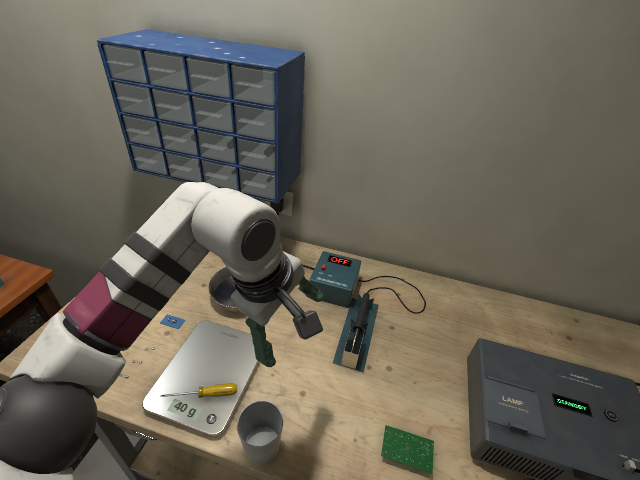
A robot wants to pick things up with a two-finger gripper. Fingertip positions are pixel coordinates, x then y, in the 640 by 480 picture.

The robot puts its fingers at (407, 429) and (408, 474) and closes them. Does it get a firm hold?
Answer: Yes

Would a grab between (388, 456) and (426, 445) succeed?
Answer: No

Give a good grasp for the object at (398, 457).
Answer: [[405, 474], [409, 430]]

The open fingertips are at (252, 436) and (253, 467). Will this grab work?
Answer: Yes

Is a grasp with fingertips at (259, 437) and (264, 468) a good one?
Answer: Yes

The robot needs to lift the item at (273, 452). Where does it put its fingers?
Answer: [[237, 458], [286, 442]]

